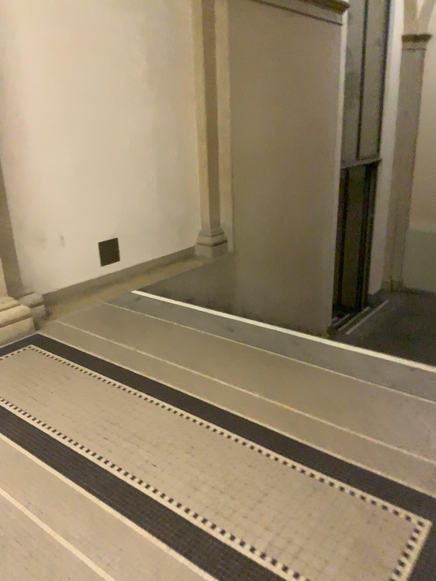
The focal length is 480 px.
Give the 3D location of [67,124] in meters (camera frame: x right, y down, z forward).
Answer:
(-1.11, -1.23, 3.55)

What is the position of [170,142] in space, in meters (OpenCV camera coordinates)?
(-0.44, -1.36, 4.43)

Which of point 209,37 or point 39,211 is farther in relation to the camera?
point 209,37

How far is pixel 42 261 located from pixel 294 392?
7.16ft

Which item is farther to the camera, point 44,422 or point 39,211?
point 39,211

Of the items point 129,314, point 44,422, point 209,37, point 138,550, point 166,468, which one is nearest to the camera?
point 138,550

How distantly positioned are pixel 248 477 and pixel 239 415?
411 mm

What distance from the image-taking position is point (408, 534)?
158 centimetres

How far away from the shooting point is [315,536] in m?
1.58

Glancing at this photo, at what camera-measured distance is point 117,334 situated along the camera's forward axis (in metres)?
3.13

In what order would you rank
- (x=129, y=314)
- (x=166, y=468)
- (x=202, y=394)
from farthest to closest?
(x=129, y=314) → (x=202, y=394) → (x=166, y=468)

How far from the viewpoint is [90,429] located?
2187 millimetres

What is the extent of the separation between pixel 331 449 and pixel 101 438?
0.98m

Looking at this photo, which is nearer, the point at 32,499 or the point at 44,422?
the point at 32,499

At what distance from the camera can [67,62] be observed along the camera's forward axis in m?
3.46

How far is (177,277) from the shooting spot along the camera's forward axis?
4483mm

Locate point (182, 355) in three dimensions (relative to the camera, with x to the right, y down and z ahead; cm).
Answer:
(-21, 38, 285)

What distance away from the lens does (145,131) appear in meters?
4.16

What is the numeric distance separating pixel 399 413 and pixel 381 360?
491mm

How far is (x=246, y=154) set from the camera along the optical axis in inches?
192

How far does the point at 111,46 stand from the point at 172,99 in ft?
2.53

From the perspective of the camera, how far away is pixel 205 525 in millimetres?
1645

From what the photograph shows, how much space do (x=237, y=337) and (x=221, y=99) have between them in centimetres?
257
